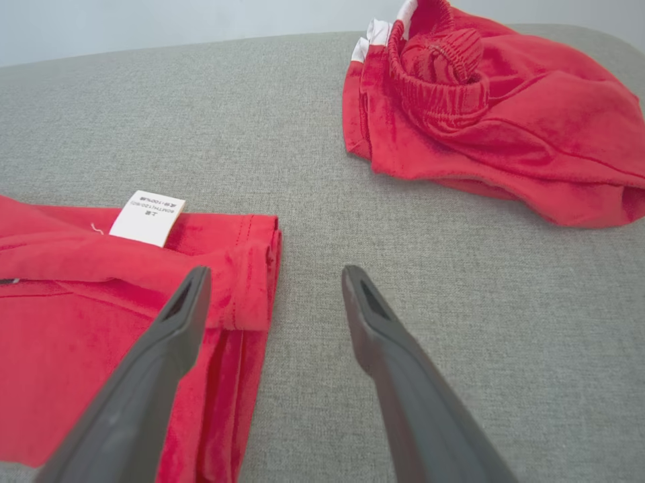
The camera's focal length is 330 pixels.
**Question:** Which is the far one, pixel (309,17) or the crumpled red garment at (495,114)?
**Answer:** That would be pixel (309,17).

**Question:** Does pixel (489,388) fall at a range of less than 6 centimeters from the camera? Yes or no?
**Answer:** no

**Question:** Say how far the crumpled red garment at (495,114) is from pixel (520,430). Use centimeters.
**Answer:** My estimate is 14.0 centimeters.

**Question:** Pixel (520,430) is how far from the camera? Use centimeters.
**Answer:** Roughly 13.6 centimeters from the viewpoint.

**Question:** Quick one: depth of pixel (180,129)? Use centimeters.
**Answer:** Maybe 22.8 centimeters.

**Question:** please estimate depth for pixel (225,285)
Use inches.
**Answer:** 5.2 inches or so.

